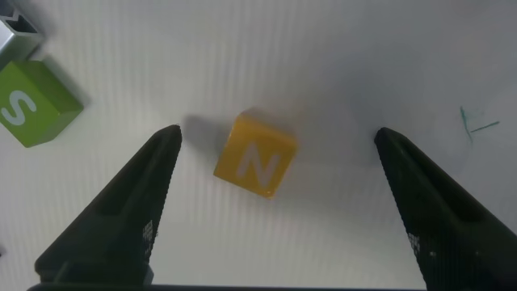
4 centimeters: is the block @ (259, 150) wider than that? no
